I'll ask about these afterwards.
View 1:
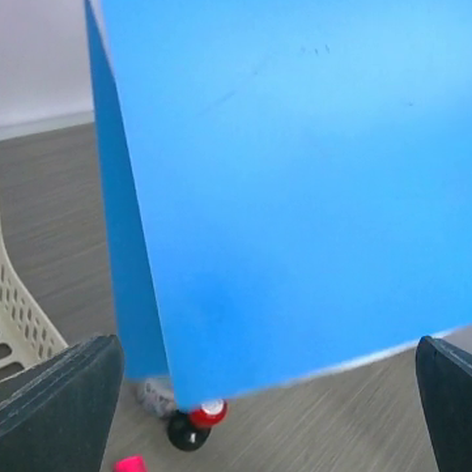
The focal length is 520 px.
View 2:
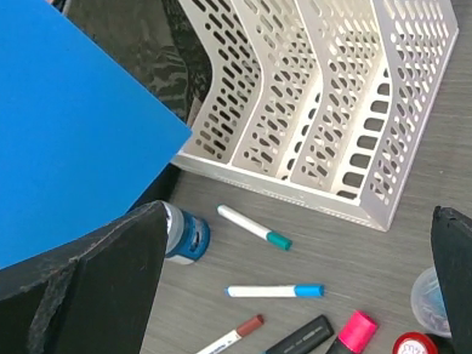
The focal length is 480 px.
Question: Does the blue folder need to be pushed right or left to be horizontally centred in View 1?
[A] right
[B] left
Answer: [B] left

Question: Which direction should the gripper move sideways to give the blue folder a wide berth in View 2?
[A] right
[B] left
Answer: [A] right

